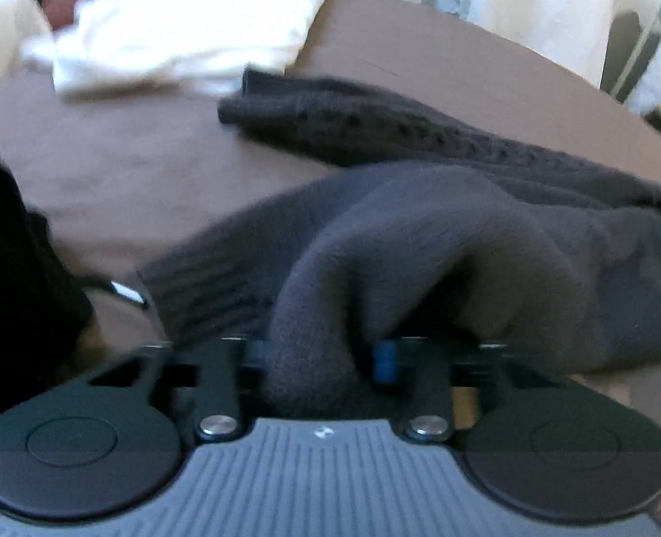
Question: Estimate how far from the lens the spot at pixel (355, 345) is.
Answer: 4.4 inches

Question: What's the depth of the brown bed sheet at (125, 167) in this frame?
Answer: 8.9 inches

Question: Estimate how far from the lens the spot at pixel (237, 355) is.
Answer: 3.8 inches

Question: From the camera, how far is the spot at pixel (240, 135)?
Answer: 10.2 inches

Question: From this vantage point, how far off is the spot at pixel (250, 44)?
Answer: 11.9 inches

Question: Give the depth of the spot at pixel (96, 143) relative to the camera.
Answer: 9.2 inches

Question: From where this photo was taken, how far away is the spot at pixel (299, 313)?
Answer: 4.2 inches

